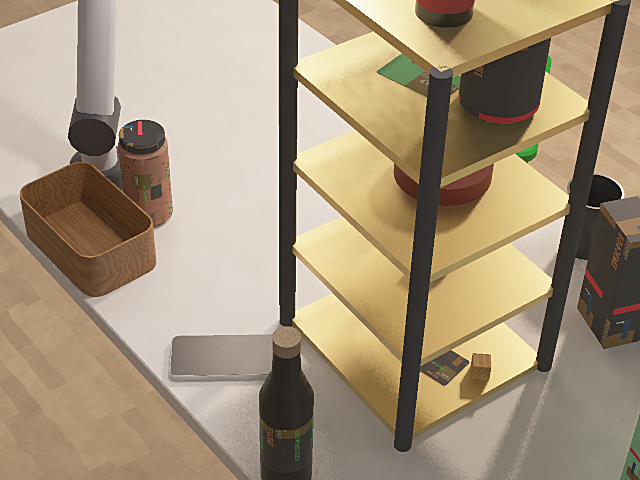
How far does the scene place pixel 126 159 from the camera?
1673 millimetres

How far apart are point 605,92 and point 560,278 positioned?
10.52 inches

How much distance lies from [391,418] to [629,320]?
33.7cm

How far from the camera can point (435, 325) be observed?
1425 millimetres

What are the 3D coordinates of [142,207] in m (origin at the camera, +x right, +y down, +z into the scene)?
(-0.247, -0.045, 1.722)

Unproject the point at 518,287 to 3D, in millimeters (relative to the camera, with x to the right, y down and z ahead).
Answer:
(236, 57, 1475)

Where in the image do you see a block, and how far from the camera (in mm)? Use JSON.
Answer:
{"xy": [480, 366], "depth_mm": 1524}

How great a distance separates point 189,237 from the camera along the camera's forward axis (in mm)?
1740

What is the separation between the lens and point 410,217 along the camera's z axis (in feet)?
4.480

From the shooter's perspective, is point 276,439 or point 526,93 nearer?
point 526,93

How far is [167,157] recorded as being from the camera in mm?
1698

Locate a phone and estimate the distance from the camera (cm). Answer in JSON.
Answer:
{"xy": [220, 357], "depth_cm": 156.3}

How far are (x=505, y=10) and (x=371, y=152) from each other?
305mm

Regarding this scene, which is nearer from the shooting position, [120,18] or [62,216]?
[62,216]

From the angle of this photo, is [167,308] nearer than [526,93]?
No

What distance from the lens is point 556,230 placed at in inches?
69.56

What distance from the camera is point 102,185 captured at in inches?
68.49

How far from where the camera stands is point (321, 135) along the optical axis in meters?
1.920

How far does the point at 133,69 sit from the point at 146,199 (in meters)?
0.405
